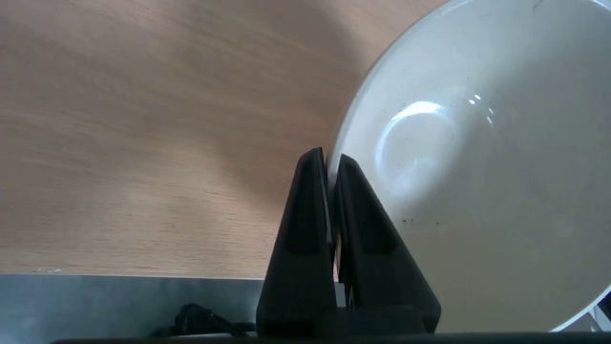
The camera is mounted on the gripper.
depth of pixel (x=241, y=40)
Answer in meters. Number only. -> 0.174
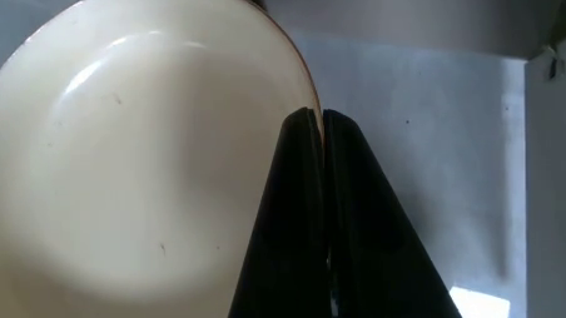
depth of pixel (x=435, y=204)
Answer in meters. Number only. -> 0.706
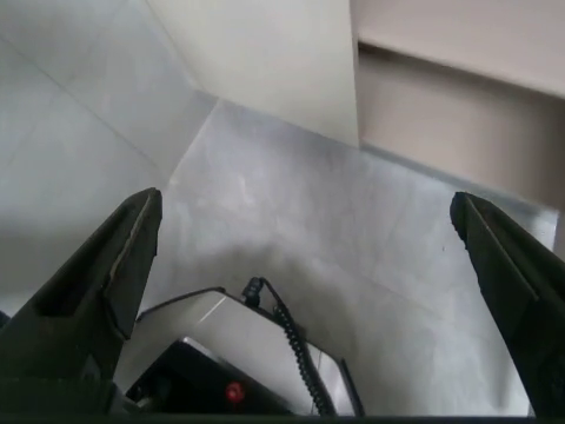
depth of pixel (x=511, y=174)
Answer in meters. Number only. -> 0.709
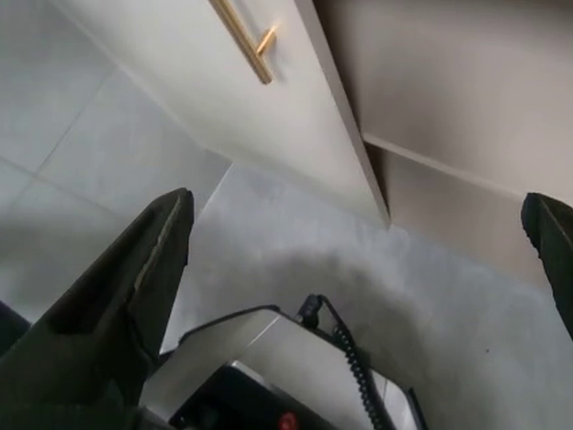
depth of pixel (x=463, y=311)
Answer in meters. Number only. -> 0.739
